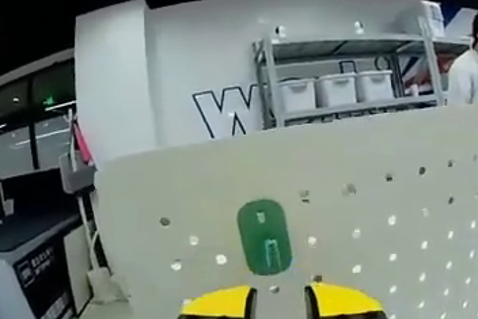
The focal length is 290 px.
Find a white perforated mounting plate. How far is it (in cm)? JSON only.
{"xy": [444, 213], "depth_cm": 16.9}
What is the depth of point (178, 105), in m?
2.459
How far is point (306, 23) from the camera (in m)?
2.676
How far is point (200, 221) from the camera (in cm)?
14.4
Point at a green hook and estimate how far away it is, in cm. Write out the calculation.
Position in the image: (265, 236)
Edge pixels: (240, 242), (288, 232)
Size in the image = sqrt((288 - 240)^2 + (242 - 232)^2) = 49 px
True size ≈ 2.6 cm
Depth = focal length * true size / size in the image = 290 * 2.6 / 49 = 15.4 cm
